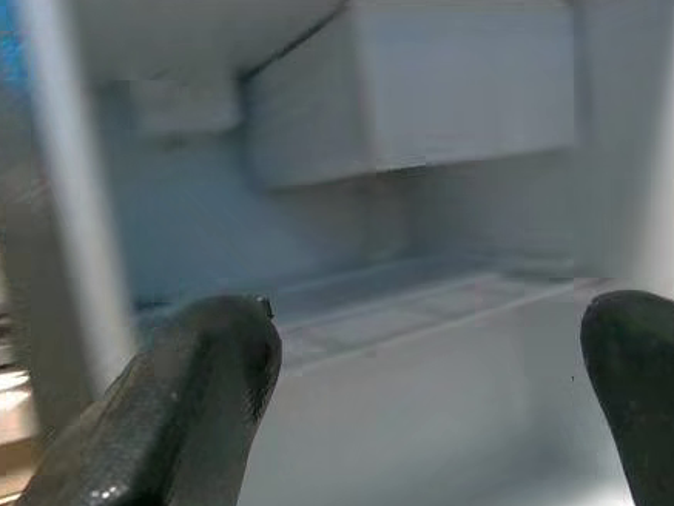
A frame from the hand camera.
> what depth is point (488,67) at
approximately 39 centimetres
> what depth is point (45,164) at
approximately 21 centimetres
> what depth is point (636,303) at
approximately 9 centimetres
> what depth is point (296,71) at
approximately 43 centimetres
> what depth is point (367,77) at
approximately 36 centimetres
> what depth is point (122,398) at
approximately 7 centimetres
